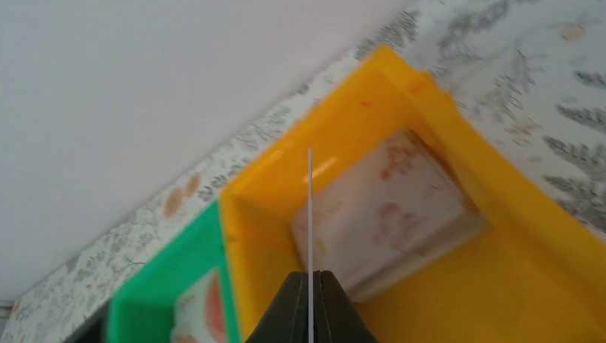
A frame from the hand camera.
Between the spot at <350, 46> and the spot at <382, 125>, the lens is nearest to the spot at <382, 125>.
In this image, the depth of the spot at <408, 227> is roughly 149 mm.
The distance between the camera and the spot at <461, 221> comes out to 141 mm.
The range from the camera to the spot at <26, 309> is 616 mm.
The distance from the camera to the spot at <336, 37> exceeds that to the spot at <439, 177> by 128 mm.
